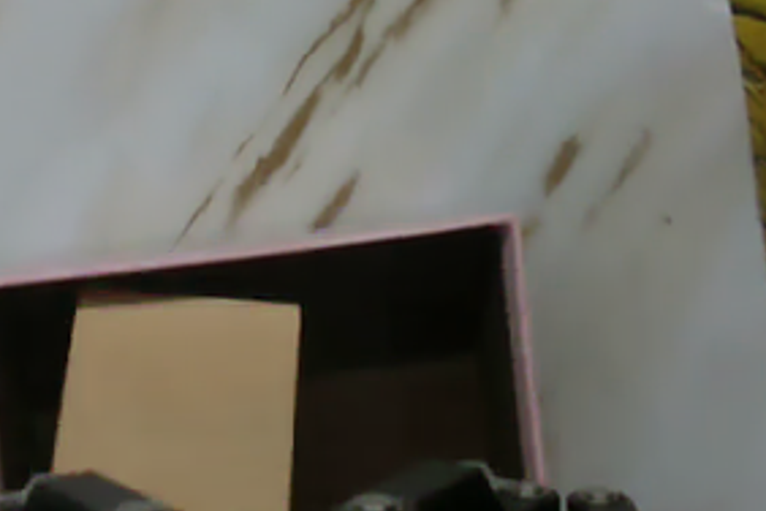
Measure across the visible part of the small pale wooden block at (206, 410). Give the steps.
Real size: about 5.8 cm
Opposite edges: (63, 403), (291, 415)
Apparent size = sqrt((291 - 63)^2 + (415 - 403)^2) = 228 px
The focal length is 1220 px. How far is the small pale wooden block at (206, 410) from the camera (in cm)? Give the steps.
Distance from the camera = focal length * real size / apparent size = 1220 * 5.8 / 228 = 31.0 cm
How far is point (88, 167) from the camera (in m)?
0.383
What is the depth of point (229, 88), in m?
0.385
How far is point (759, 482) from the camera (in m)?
0.388
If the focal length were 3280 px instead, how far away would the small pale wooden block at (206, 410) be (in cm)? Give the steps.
Distance from the camera = focal length * real size / apparent size = 3280 * 5.8 / 228 = 83.4 cm
